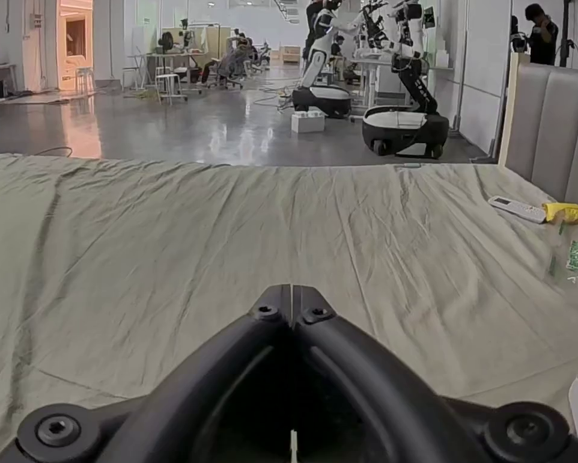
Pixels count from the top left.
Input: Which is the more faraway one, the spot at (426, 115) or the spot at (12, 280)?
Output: the spot at (426, 115)
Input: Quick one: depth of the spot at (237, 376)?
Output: 7.6 centimeters
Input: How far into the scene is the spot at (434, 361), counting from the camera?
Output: 39.2 centimeters
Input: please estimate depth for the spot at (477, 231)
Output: 64.9 centimeters
